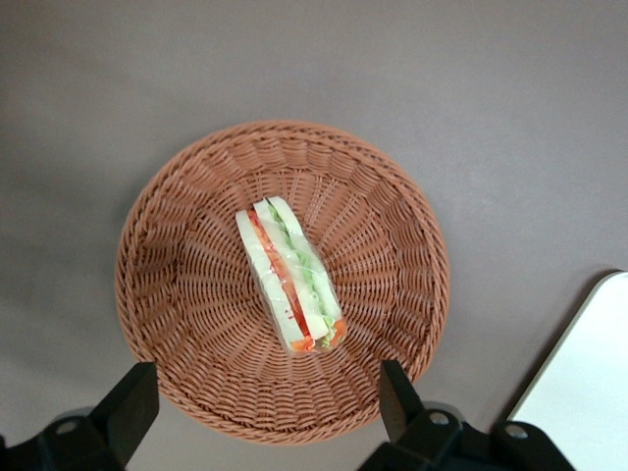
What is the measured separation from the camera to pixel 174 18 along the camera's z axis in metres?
0.34

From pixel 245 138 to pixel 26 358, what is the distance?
33.5cm

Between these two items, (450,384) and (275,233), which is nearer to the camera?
(275,233)

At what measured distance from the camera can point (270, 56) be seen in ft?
1.14

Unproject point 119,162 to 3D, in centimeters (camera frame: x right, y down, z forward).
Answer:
(-19.0, -7.5, 36.4)

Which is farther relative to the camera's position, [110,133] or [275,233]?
[110,133]

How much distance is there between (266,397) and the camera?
37.5 cm

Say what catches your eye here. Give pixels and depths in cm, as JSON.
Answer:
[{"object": "tray", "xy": [589, 384], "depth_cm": 40.6}, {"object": "basket", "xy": [187, 295], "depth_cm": 37.3}]

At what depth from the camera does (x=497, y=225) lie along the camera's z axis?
0.38 meters

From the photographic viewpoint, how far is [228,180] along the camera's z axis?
35.3 centimetres

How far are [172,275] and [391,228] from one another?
216 millimetres

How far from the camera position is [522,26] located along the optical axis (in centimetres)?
34.7

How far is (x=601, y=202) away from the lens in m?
0.38

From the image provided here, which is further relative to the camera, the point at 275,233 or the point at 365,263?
the point at 365,263

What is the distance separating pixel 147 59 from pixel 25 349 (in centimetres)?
32.3

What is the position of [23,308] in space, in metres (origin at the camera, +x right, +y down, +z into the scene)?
(-0.302, 0.070, 0.389)

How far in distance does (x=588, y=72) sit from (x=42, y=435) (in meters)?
0.46

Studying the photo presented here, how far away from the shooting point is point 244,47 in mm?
347
